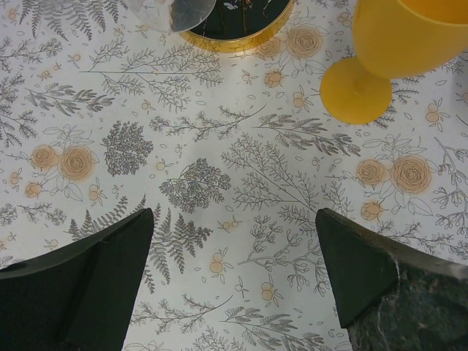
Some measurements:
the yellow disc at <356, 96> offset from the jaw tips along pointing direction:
17.9 cm
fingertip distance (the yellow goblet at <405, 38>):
13.6 cm
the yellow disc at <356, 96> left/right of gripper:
right
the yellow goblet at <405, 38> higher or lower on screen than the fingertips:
higher
